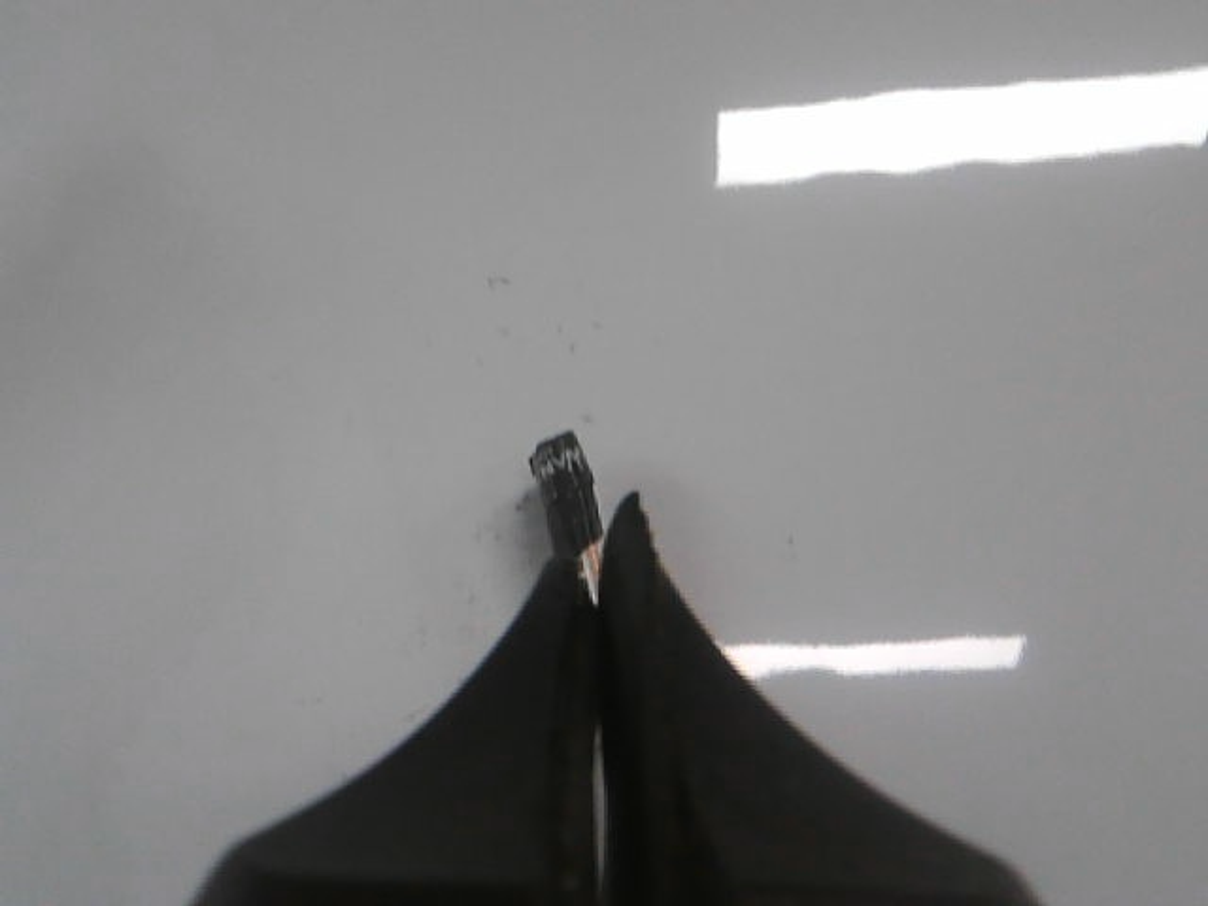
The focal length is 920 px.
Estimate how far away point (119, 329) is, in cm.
38.7
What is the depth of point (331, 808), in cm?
6.6
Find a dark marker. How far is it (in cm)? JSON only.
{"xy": [565, 495], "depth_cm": 35.0}
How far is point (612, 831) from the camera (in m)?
0.103
